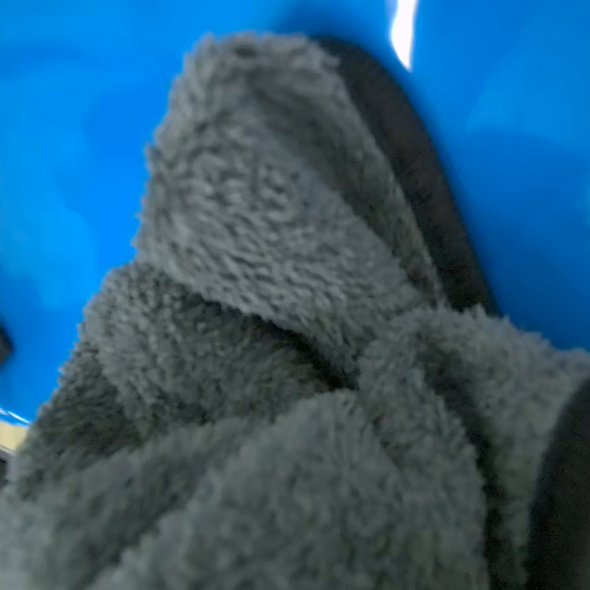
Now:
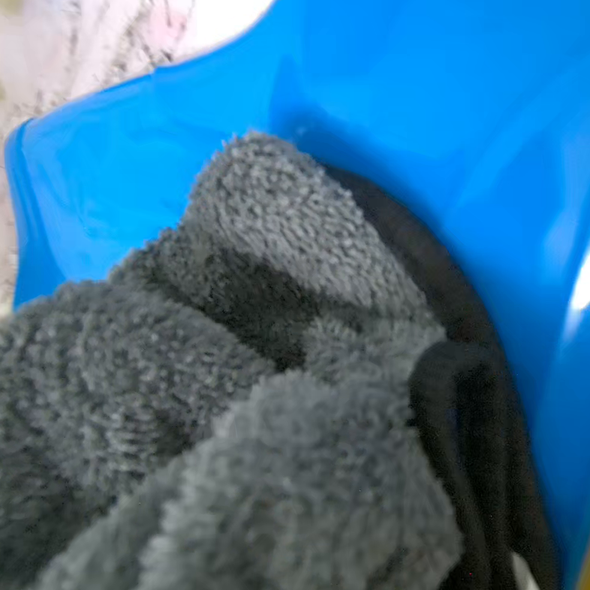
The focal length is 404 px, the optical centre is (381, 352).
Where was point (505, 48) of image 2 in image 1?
out of view
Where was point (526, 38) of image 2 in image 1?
out of view
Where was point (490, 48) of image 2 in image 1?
out of view
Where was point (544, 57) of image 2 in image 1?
out of view
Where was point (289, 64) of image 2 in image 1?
out of view
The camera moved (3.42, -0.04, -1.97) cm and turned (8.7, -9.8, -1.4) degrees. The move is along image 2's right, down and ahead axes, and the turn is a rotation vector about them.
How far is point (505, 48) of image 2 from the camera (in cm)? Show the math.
Match in image 1: out of view, so can't triangulate
Depth by eye ≈ 7.4 cm
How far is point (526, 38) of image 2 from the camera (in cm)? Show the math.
Match in image 1: out of view, so can't triangulate
Depth by eye ≈ 7.2 cm
